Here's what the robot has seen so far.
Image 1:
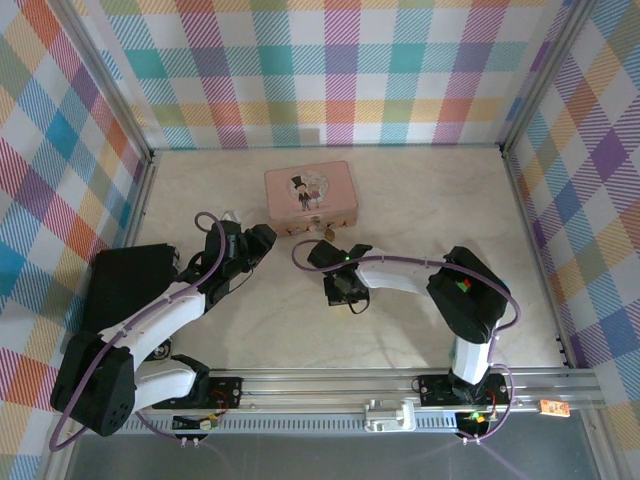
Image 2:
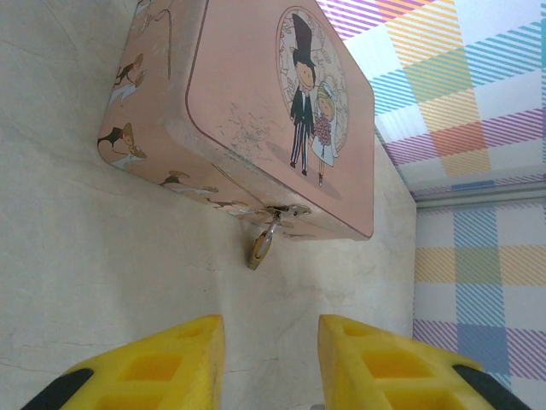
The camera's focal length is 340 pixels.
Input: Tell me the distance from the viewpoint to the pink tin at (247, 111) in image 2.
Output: 19.3 centimetres
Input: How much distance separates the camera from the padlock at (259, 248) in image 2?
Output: 28.9 centimetres
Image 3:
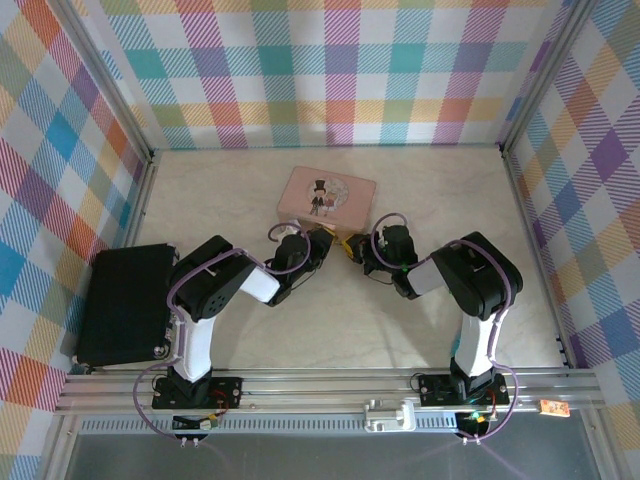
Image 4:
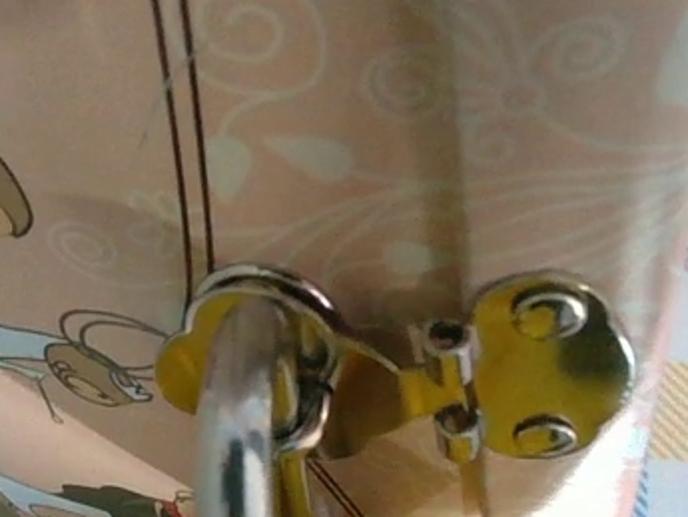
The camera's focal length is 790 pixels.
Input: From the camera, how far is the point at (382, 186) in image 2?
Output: 63.7 centimetres
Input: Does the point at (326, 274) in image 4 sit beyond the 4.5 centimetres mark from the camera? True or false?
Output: true
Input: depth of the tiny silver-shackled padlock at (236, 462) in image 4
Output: 5.9 centimetres
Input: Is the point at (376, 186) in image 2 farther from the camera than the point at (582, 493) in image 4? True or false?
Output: true
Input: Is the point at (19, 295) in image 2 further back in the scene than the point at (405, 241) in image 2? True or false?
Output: false
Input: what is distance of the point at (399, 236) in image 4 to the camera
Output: 6.5 centimetres
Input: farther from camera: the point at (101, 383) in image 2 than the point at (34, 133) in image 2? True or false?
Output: false
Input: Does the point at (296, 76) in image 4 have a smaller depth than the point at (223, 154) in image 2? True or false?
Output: true
